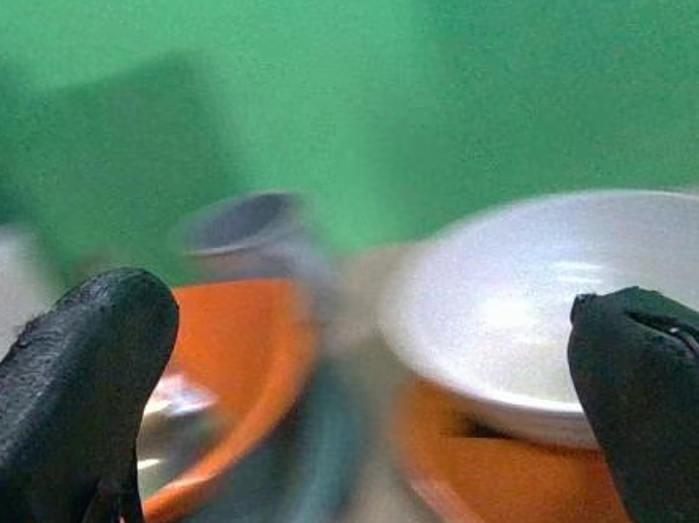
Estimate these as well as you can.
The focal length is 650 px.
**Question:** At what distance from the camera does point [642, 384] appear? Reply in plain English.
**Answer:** Relative to the camera, point [642, 384] sits at a depth of 8.3 centimeters.

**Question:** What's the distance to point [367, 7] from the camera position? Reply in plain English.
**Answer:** Point [367, 7] is at a depth of 41.6 centimeters.

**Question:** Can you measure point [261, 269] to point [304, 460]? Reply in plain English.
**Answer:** The vector from point [261, 269] to point [304, 460] has a length of 12.6 centimeters.

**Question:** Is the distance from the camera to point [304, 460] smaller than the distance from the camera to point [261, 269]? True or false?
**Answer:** True

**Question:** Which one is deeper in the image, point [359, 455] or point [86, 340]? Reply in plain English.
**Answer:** In this photo, of point [86, 340] and point [359, 455], the more distant one is point [359, 455].

